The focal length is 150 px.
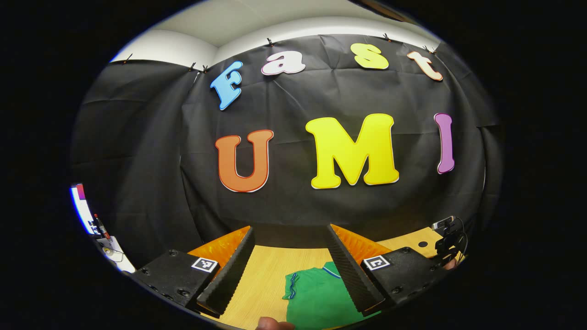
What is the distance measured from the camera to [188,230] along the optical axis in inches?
21.82

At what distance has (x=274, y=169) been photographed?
556mm

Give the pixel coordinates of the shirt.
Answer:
[313,297]

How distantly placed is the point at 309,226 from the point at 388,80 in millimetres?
840

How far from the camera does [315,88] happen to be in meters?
0.542

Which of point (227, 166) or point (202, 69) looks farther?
point (202, 69)

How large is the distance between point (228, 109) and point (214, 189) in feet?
1.518

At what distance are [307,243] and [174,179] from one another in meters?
0.727

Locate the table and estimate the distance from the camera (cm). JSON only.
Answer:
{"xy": [266, 275], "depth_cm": 38.5}

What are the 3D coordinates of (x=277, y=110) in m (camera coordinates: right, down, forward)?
(-0.064, -0.271, 0.578)

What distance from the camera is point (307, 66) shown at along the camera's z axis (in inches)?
21.92

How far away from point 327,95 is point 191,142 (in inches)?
27.27

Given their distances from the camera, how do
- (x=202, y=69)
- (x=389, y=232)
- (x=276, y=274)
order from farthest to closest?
(x=202, y=69) > (x=389, y=232) > (x=276, y=274)

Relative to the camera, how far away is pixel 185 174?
2.007ft

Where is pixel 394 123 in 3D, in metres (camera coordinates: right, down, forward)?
(0.408, -0.193, 0.461)

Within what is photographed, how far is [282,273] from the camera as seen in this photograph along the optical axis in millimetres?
396

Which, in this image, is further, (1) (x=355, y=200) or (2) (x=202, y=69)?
(2) (x=202, y=69)

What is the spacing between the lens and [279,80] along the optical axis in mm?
584

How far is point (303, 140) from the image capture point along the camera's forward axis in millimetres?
537
